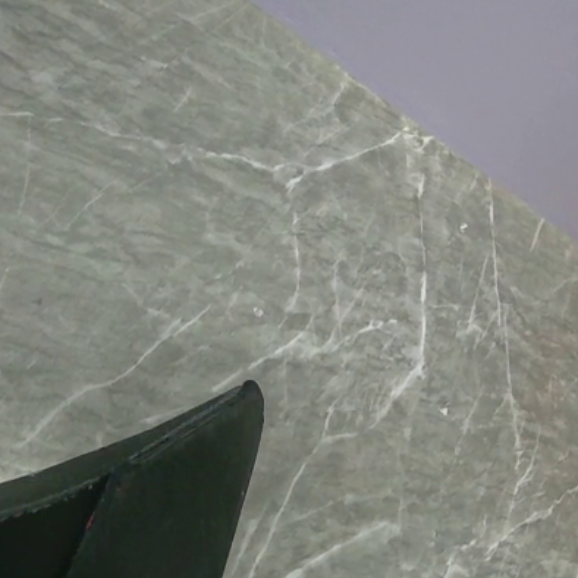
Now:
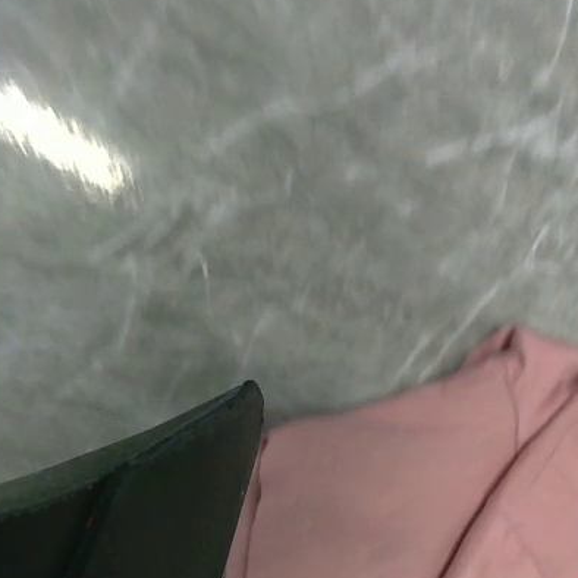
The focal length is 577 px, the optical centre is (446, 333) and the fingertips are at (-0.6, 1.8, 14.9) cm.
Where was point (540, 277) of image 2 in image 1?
[340, 445]
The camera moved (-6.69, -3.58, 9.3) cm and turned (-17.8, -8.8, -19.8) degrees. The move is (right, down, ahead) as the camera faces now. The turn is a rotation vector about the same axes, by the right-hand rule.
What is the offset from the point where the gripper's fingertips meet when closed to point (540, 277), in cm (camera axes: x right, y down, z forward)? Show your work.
Match in image 1: (340, 445)
Lens distortion: small
Corrected for the turn = (340, 445) rotated by (17.8, 8.8, 19.8) degrees = (429, 240)
Shift in x = 429 − 540 = -111 px
Pixels from centre = 429 − 446 = -17 px
Depth = (focal length × move right − pixels from centre × move ahead) / shift = (577 × (-6.69) − (-17) × 9.3) / (-111) = (-3860.13 − (-158.1)) / (-111) = -3702.03 / (-111) = 33.4 cm
Right of the camera = (x − centre x) × depth / focal length = (540 − 446) × 33.4 / 577 = 5.4 cm
Down from the camera = (y − centre y) × depth / focal length = (277 − 333) × 33.4 / 577 = -3.2 cm
Offset = (right, down, depth) − fingertips = (5.4, -3.2, 33.4) − (-0.6, 1.8, 14.9) = (6.0, -5.0, 18.5) cm
If I closed now, would that point be between the fingertips? no
